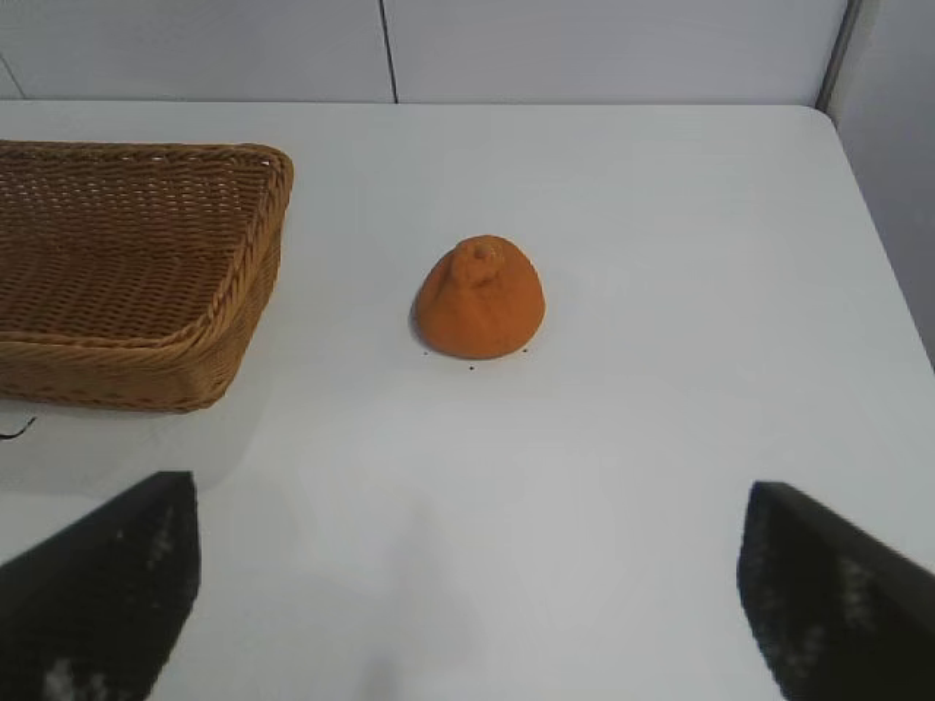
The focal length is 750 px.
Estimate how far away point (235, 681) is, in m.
0.334
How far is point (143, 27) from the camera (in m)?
0.672
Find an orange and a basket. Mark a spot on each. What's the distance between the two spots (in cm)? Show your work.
Orange: at (481, 300), depth: about 43.9 cm
Basket: at (235, 279), depth: about 41.8 cm
Gap across the image: about 13.7 cm
Depth gap = 43.9 - 41.8 = 2.1 cm
Total distance = sqrt(gap across the image^2 + depth gap^2) = sqrt(13.7^2 + 2.1^2) = 13.9 cm
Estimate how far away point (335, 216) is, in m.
0.582
